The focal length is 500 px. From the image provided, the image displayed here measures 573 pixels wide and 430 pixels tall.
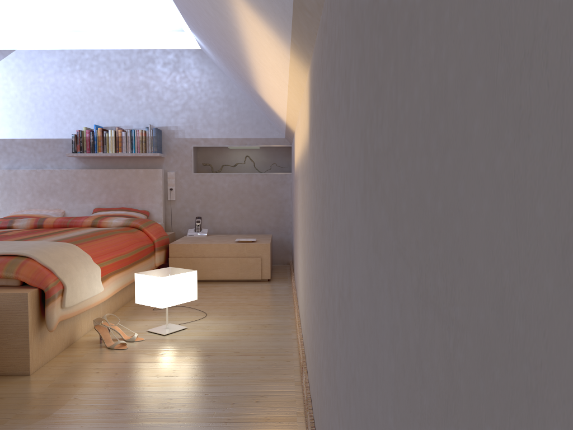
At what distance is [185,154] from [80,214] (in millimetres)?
1212

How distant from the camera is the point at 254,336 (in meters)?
2.68

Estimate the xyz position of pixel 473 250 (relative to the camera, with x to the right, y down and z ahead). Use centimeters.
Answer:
(10, 2, 26)

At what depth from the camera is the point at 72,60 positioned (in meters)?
5.03

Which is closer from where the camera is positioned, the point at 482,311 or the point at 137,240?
the point at 482,311

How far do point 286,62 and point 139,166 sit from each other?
3.37 metres

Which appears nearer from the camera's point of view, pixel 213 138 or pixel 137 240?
pixel 137 240

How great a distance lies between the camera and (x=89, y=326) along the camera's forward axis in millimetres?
2783

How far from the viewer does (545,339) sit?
0.63 ft

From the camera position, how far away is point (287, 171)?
541cm

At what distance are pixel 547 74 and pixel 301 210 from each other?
96.1 inches

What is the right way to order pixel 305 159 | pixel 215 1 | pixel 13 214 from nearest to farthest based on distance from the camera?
pixel 305 159
pixel 215 1
pixel 13 214

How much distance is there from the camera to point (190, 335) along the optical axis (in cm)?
270

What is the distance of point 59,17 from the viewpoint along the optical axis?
15.1 ft

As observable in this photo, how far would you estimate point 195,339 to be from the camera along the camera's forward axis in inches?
104

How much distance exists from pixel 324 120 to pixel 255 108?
158 inches

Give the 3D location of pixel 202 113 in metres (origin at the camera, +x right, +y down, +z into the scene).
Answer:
(-0.86, -1.04, 5.07)

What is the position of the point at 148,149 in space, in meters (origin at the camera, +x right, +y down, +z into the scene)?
(-1.37, -0.65, 4.91)

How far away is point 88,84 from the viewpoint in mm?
5047

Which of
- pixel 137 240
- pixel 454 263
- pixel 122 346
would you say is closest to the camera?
pixel 454 263

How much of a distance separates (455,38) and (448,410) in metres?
0.22

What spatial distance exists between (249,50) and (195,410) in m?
1.78
